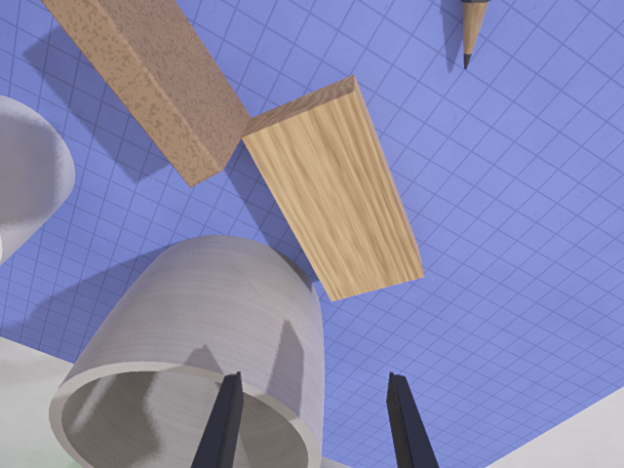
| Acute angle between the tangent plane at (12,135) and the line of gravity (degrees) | 2 deg |
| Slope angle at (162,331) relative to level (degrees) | 89 deg |
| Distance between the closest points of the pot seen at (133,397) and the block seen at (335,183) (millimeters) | 10 mm |
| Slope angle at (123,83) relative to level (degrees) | 0 deg |
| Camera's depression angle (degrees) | 55 deg |
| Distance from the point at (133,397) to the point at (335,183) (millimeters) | 141 mm |
